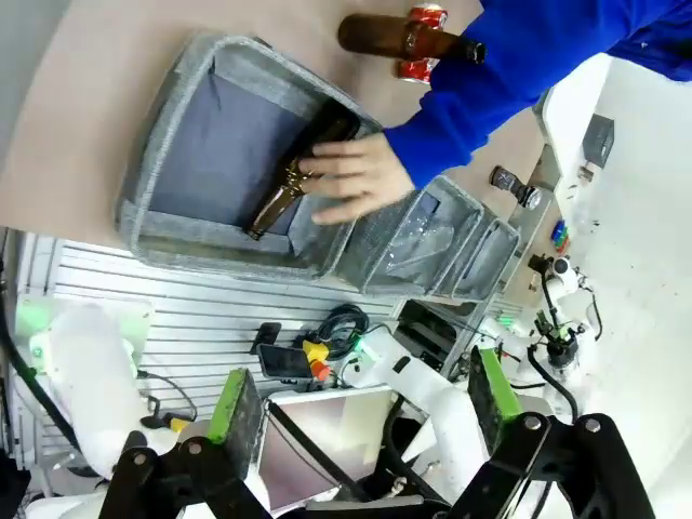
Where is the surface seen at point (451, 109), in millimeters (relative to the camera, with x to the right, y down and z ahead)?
(112, -167, 388)

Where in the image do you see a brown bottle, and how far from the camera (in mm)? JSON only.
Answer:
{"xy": [279, 201], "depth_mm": 459}

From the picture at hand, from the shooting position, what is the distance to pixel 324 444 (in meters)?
1.089

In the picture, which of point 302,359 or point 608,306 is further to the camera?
point 608,306

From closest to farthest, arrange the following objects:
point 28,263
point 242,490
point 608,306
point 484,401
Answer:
point 242,490
point 484,401
point 28,263
point 608,306

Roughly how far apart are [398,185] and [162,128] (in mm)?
262

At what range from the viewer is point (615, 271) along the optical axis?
2862mm

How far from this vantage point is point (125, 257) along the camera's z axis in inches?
21.02

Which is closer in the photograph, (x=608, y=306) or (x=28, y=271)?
(x=28, y=271)

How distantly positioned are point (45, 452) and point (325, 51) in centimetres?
82.1

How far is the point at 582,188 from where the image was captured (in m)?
2.128

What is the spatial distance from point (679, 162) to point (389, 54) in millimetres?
3116

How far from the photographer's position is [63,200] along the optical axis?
31.1 centimetres

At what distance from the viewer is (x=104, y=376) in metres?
0.425

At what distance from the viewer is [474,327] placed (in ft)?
6.642

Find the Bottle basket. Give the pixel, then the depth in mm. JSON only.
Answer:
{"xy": [146, 162], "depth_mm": 303}

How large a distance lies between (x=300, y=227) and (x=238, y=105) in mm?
197

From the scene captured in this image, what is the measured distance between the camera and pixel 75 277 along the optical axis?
48.3cm

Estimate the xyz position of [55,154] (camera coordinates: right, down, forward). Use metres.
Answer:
(-0.273, -0.104, 0.285)
